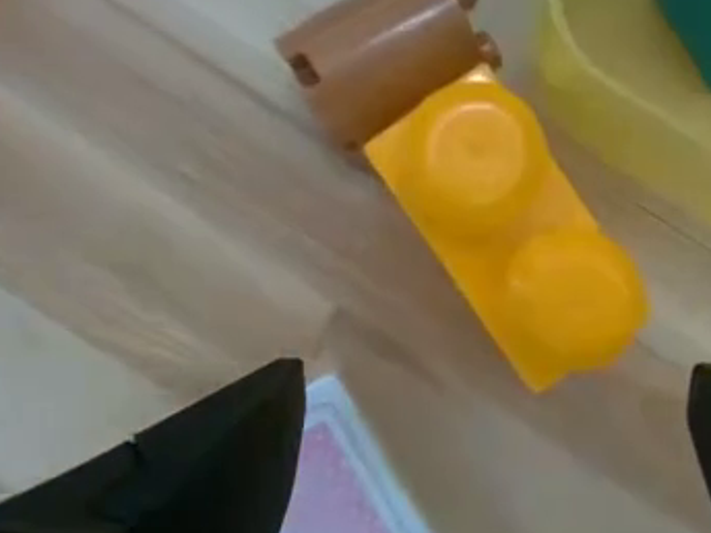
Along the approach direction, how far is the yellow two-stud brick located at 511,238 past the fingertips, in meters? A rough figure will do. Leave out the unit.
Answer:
0.03
